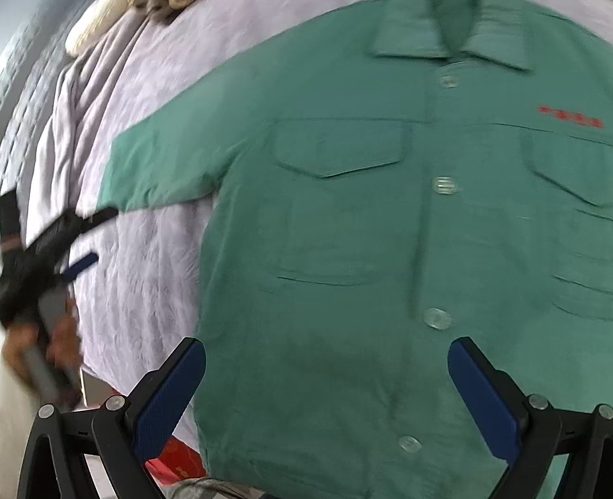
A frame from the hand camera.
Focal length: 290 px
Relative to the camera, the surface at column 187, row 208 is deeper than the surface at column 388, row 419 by 14.3 cm.
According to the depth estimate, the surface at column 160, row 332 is 34.6 cm from the camera.
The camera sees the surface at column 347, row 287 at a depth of 23.5 cm.
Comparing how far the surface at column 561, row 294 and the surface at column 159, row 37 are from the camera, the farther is the surface at column 159, row 37.
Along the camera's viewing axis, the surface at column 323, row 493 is 21.0 cm out.
